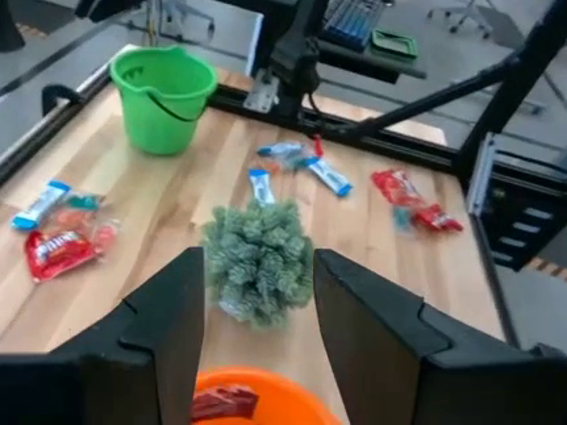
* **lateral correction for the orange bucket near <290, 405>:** Right
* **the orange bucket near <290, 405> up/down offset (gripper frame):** 8.3 inches down
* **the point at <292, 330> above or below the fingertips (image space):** Below
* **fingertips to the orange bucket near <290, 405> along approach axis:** 6.1 inches
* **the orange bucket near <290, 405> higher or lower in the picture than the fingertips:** Lower
